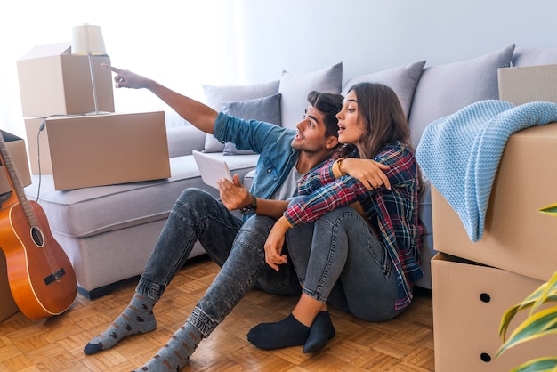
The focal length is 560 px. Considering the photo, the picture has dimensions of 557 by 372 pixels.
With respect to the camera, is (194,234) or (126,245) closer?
(194,234)

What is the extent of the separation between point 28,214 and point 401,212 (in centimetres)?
120

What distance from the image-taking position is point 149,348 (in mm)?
1613

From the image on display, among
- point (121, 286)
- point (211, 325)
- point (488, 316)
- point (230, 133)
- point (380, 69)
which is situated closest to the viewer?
point (488, 316)

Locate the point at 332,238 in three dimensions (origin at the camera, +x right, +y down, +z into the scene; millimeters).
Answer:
(141, 136, 1462)

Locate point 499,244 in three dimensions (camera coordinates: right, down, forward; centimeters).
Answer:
(41, 11, 105)

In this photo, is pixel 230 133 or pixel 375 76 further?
pixel 375 76

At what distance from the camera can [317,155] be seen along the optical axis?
1749 millimetres

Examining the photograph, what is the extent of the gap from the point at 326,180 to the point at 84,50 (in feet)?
3.95

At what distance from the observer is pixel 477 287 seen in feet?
3.70

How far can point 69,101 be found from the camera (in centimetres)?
220

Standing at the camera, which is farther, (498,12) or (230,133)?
(498,12)

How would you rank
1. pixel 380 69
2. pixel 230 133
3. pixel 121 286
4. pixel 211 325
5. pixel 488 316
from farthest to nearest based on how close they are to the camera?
pixel 380 69, pixel 121 286, pixel 230 133, pixel 211 325, pixel 488 316

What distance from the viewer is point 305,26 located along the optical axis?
3.19 meters

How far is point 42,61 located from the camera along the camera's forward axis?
223 cm

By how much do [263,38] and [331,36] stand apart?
0.60 m

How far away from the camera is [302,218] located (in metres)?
1.47

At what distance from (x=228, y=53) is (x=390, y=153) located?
2.38 m

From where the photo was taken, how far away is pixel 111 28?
3.20m

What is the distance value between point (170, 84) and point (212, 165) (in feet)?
5.83

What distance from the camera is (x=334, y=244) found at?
1.46m

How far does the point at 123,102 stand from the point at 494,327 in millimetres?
2672

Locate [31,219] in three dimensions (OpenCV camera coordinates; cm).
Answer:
(-82, 11, 185)
